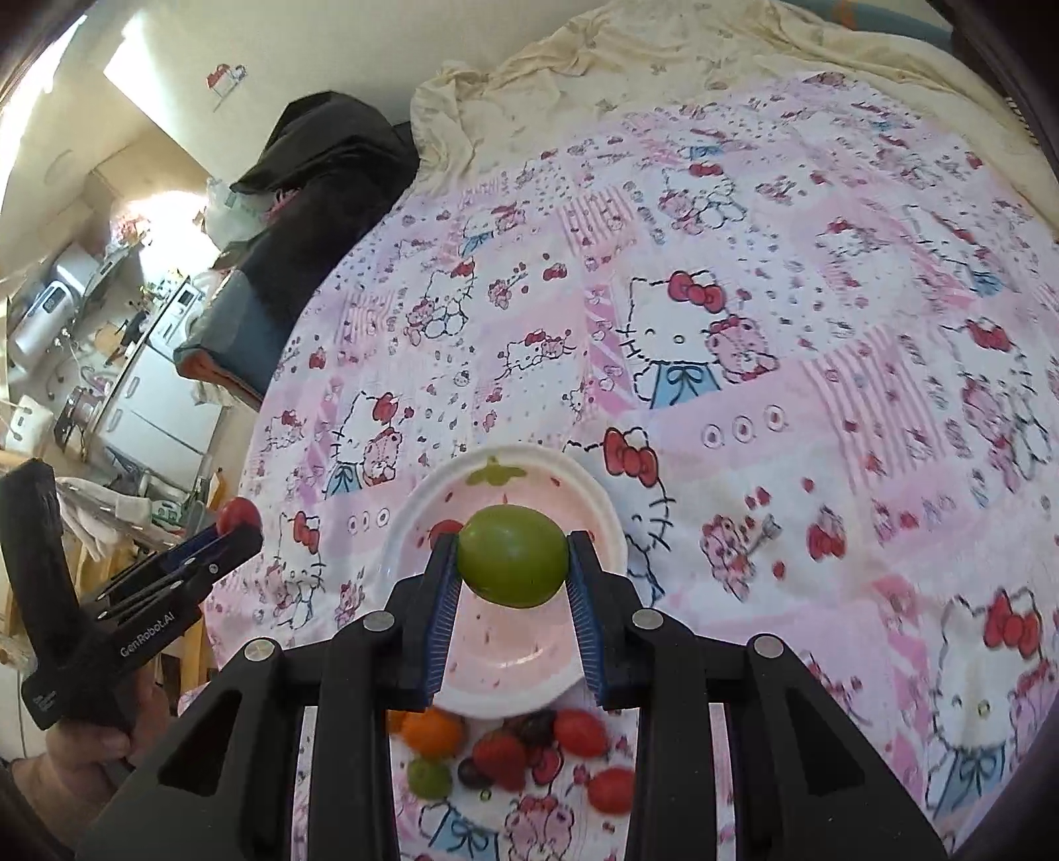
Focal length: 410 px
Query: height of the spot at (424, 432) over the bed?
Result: 0 cm
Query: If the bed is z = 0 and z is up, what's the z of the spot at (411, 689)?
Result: 19 cm
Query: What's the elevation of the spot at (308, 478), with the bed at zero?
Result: 3 cm
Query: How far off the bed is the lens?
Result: 24 cm
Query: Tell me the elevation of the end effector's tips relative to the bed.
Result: 13 cm
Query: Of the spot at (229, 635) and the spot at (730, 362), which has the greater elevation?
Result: the spot at (229, 635)
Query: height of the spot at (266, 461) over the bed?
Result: 4 cm
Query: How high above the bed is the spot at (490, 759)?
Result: 2 cm
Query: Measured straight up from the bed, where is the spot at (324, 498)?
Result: 2 cm
